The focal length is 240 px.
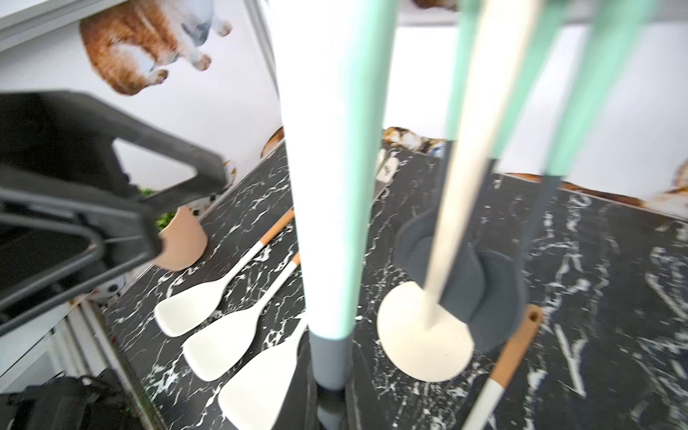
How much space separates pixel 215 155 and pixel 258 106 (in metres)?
0.71

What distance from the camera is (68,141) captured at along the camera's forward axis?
10.2cm

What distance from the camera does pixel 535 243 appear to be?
1.358ft

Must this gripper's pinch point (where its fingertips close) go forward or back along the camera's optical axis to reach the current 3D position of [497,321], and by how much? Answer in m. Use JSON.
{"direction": "forward", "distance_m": 0.149}

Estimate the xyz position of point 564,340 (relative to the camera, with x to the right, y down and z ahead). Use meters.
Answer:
(0.317, 0.158, 0.330)

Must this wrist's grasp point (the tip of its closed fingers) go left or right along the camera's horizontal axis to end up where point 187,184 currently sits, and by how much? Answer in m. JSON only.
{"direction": "left", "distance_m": 0.070}

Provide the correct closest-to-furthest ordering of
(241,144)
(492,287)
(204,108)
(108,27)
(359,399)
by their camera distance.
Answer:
(359,399) < (492,287) < (108,27) < (204,108) < (241,144)

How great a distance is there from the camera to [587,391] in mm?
297

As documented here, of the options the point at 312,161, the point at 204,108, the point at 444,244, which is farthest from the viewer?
the point at 204,108

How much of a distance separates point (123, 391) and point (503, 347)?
0.61 metres

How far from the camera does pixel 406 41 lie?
0.48 meters

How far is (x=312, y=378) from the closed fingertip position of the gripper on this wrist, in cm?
2.6

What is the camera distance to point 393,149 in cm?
63.3

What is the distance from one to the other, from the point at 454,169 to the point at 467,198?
23mm

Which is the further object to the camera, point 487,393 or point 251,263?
point 251,263

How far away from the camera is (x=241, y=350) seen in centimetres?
39.2

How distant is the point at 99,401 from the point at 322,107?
542 mm

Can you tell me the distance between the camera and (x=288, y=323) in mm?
423

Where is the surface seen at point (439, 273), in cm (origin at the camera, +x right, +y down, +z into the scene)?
(10.5, 5.1, 23.8)

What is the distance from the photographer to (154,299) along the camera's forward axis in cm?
51.3

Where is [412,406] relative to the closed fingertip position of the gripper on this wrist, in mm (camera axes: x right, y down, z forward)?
(105, 186, 228)

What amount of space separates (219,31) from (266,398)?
73.9 cm

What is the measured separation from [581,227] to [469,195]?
0.43m

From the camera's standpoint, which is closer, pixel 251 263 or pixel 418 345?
pixel 418 345

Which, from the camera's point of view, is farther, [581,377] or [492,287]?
[581,377]

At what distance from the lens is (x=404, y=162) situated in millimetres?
598

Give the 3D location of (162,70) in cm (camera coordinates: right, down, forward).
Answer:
(-37.9, -30.5, 53.4)
